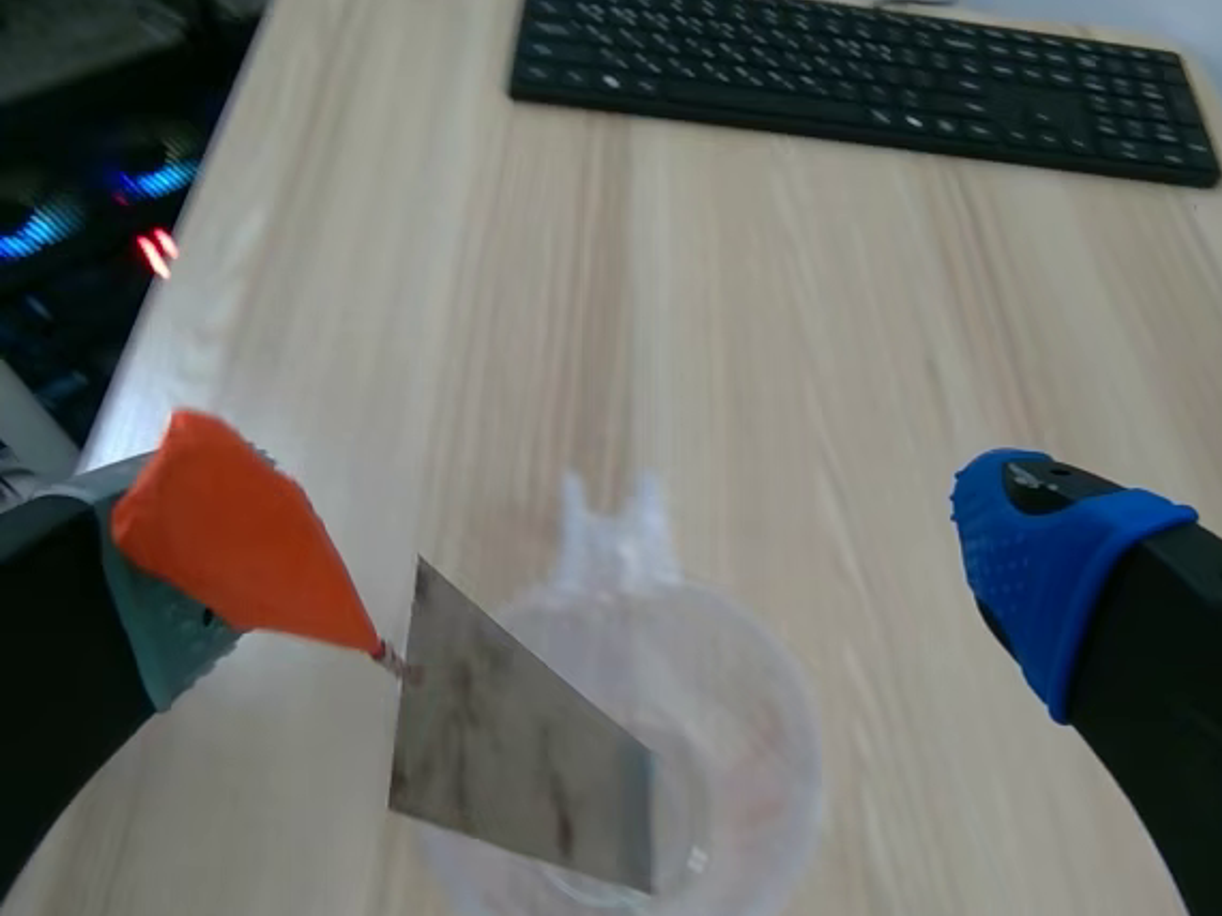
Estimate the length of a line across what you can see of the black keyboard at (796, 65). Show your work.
Physical size ≈ 40.6 cm
Opposite edges: (519, 30), (1198, 117)
Apparent size = √((1198 - 519)² + (117 - 30)²) = 685 px
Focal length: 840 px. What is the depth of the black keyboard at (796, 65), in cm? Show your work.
Depth = focal length · physical size / apparent size = 840 · 40.6 / 685 = 49.8 cm
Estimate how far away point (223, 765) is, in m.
0.254
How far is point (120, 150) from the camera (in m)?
0.724
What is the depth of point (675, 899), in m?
0.250
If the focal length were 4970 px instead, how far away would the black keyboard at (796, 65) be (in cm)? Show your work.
Depth = focal length · physical size / apparent size = 4970 · 40.6 / 685 = 294.6 cm
